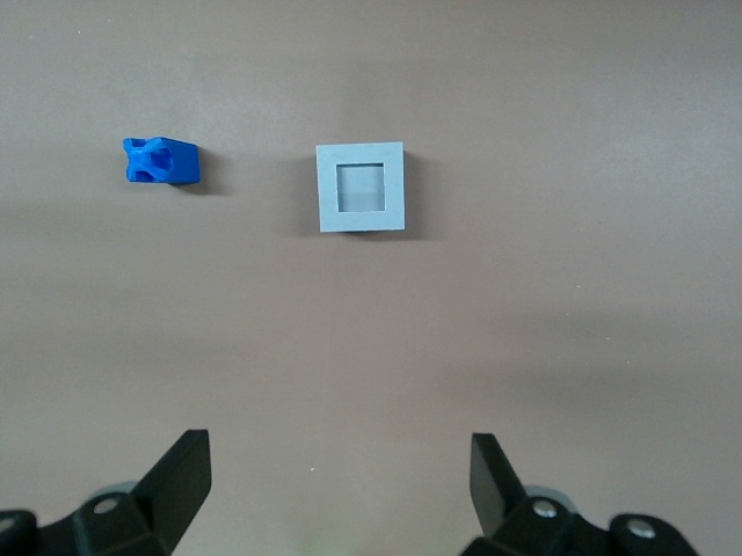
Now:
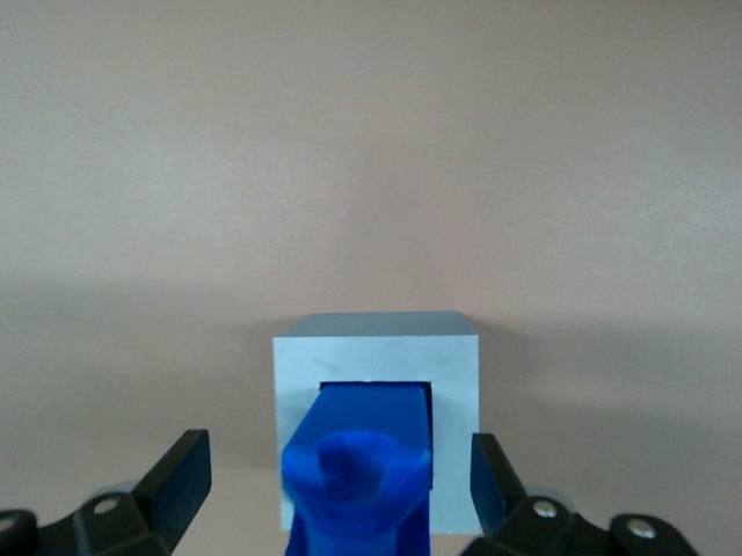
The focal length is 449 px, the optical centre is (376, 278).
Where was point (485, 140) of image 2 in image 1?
[413, 59]
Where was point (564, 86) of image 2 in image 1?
[453, 30]
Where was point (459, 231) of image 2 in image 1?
[401, 107]
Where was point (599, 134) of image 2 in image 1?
[471, 55]
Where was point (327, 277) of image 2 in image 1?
[335, 133]
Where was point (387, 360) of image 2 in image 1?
[364, 154]
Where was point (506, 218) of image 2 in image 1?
[424, 100]
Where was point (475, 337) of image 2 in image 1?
[400, 143]
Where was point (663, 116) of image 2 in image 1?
[502, 45]
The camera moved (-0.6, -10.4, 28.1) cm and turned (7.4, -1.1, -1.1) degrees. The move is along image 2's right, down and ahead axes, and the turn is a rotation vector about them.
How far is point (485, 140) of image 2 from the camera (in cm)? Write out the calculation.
Match in image 1: (413, 59)
Lens distortion: small
With the camera's turn undone = (413, 59) rotated by (-7.4, 1.1, 1.1) degrees = (423, 127)
Disparity in x = 423 - 485 = -62 px
Pixels from centre = 423 - 376 = 47 px
Depth = (focal length * move right - pixels from centre * move ahead) / disparity = (449 * (-0.6) - 47 * 28.1) / (-62) = (-269.4 - 1320.7) / (-62) = -1590.1 / (-62) = 25.6 cm
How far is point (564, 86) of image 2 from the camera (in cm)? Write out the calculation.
Match in image 1: (453, 30)
Lens distortion: small
With the camera's turn undone = (453, 30) rotated by (-7.4, 1.1, 1.1) degrees = (461, 102)
Disparity in x = 461 - 564 = -103 px
Pixels from centre = 461 - 376 = 85 px
Depth = (focal length * move right - pixels from centre * move ahead) / disparity = (449 * (-0.6) - 85 * 28.1) / (-103) = (-269.4 - 2388.5) / (-103) = -2657.9 / (-103) = 25.8 cm
